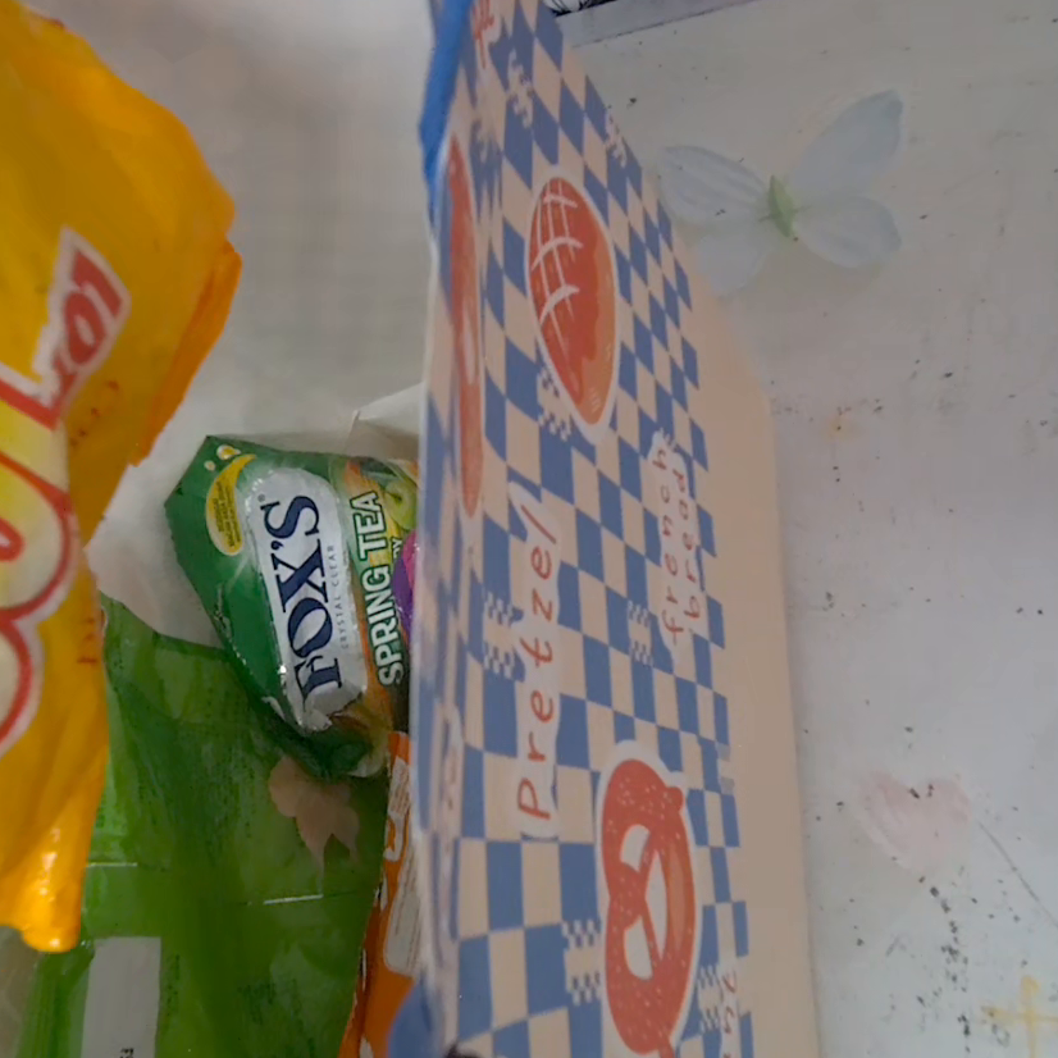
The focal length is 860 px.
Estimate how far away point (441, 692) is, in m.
0.105
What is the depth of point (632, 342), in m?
0.189
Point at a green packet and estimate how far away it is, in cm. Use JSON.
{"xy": [284, 524], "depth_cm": 31.5}
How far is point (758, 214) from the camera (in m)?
0.390
